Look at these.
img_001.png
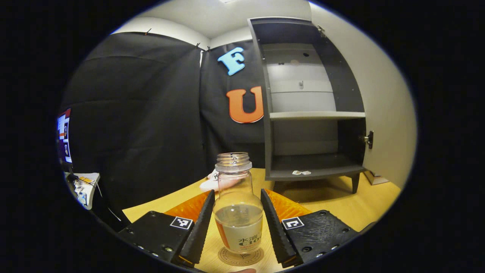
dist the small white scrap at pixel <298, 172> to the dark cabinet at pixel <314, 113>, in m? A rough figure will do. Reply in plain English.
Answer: I get 0.20 m.
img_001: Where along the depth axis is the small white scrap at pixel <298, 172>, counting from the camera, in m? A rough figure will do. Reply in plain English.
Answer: 0.33 m.
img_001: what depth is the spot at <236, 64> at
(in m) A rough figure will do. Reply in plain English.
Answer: Looks like 0.83 m.
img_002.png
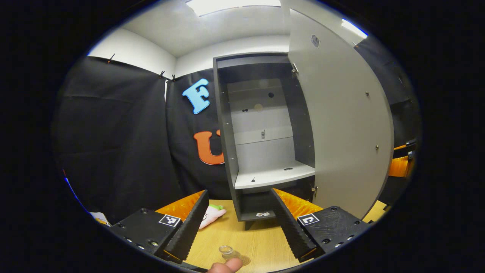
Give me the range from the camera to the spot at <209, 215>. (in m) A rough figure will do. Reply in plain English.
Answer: About 0.50 m from the camera.
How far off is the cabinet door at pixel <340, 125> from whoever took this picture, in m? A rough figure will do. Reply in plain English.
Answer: 0.23 m from the camera.
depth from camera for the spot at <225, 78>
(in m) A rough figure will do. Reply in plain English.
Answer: About 0.56 m from the camera.
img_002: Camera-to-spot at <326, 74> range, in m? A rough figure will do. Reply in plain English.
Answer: 0.22 m, roughly.
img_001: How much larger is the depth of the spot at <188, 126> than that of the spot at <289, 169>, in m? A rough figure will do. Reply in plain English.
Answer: 0.45 m, approximately.
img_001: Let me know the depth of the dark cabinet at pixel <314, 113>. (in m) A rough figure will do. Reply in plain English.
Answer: Looks like 0.27 m.
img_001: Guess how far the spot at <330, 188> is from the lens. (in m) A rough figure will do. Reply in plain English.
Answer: Somewhere near 0.38 m.
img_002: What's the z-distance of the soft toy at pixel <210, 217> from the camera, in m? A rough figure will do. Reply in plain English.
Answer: That's 0.49 m.
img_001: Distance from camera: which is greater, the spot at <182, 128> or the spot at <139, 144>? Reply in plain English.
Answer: The spot at <182, 128> sits farther back.
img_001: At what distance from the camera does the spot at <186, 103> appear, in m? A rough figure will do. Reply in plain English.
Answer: Estimated at 0.81 m.
